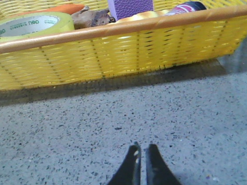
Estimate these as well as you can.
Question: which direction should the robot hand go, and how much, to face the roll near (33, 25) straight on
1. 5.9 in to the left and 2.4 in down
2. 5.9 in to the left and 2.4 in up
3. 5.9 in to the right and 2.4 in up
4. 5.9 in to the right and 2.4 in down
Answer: 2.

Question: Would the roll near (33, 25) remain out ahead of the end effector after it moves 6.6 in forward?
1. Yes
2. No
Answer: 1.

